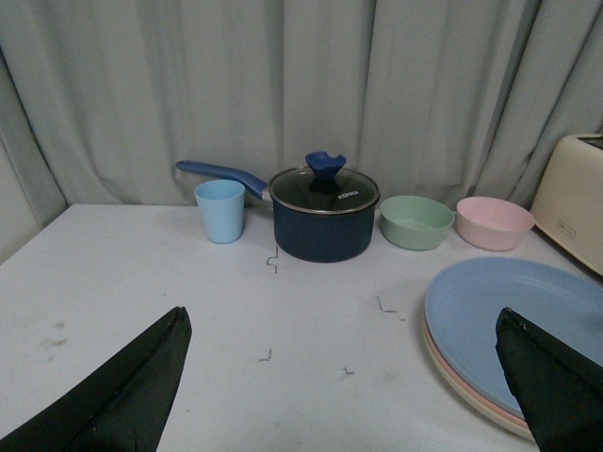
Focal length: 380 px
**According to the camera on the gripper, do we move up or down to point at the beige plate at 471,390?**
Looks like down.

**Is the beige plate at 471,390 found on the right side of the jaws from the camera's view? True or false?**
true

**Still short of the beige plate at 471,390 after the jaws advance 0.072 m straight ahead? True or false?**
true

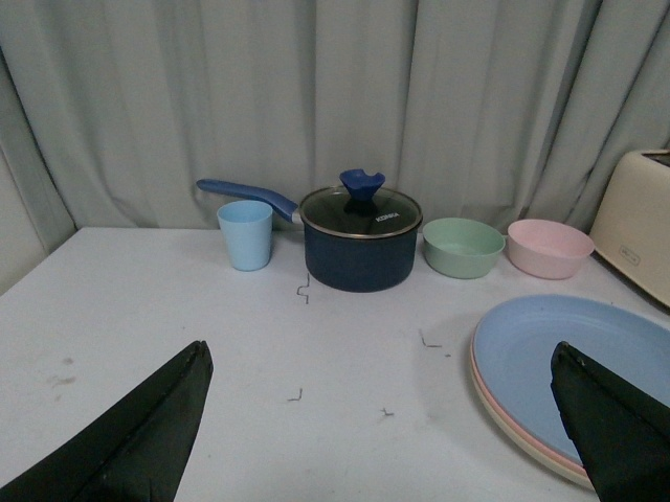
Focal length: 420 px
**Still short of the dark blue lidded saucepan at 362,240 after the jaws advance 0.19 m straight ahead? True or false?**
true

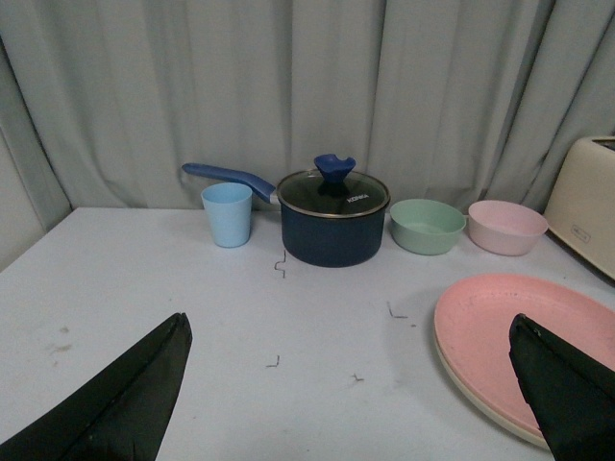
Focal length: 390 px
**Still short of the pink plate at 480,331 after the jaws advance 0.2 m straight ahead? True or false?**
true

